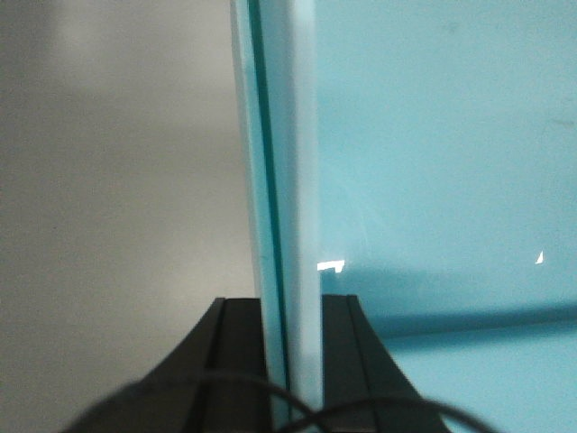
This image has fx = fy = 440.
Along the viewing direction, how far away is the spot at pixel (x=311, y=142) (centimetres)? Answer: ~6.8 cm.
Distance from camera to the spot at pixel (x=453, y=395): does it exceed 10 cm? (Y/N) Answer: Y.
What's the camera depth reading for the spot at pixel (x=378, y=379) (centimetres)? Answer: ~7.6 cm.
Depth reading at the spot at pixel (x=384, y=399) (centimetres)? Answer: ~7.0 cm.
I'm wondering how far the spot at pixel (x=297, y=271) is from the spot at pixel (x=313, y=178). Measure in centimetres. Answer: ~1.6 cm.
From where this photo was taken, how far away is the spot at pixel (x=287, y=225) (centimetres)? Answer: ~8.2 cm.
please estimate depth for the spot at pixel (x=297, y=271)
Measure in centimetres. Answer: ~7.3 cm.
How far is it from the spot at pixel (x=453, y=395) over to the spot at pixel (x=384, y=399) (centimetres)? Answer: ~16.1 cm.
